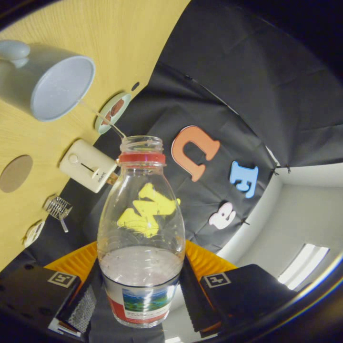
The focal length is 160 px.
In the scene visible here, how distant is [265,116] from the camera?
840mm

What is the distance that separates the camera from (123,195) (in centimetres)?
8.7

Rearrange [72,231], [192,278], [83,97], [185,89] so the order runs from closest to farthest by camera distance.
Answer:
[192,278], [83,97], [72,231], [185,89]

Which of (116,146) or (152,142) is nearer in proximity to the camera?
(152,142)

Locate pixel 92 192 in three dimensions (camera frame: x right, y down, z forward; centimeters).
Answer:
(-41.4, 12.9, 74.5)

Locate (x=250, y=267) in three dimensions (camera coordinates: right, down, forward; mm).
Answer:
(53, 66, 69)

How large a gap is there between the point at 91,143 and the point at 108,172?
0.955 feet

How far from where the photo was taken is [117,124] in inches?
29.20

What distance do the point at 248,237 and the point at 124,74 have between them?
2.029m

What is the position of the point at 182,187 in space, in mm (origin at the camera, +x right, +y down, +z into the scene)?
(69, 109, 969)

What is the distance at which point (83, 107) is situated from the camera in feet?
1.015

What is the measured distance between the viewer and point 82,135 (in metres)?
0.443

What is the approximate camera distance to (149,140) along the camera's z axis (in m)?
0.094

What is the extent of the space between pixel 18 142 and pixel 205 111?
0.978 m

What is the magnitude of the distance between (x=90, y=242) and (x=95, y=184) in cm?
64.8

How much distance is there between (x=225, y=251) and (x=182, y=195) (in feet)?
3.498

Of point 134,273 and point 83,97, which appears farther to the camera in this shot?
point 83,97

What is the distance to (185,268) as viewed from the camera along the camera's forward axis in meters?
0.085

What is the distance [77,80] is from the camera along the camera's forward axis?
0.086 m

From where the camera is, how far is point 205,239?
1.170m

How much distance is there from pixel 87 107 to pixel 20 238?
61.3 cm

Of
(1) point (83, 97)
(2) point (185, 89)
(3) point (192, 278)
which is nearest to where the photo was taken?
(3) point (192, 278)

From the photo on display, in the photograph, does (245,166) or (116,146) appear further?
(245,166)
